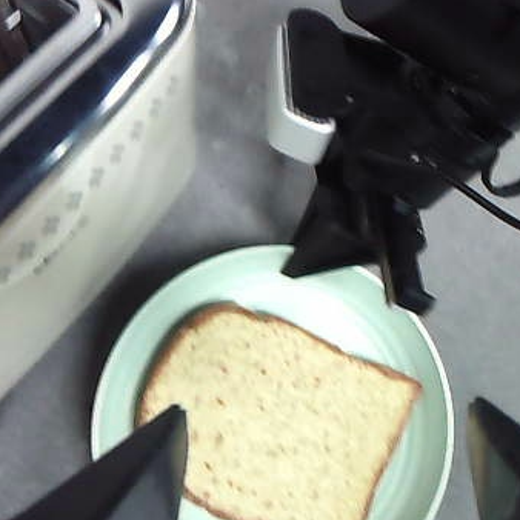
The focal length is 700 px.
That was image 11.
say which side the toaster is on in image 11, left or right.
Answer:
Left.
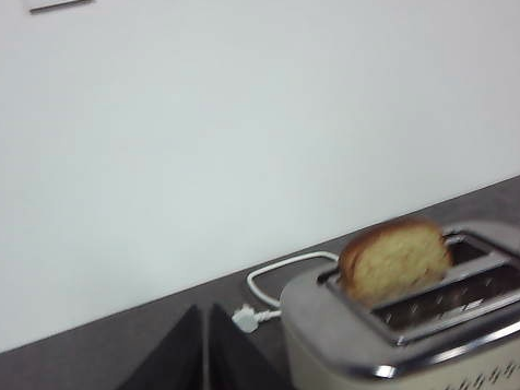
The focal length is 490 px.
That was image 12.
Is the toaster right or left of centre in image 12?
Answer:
Right.
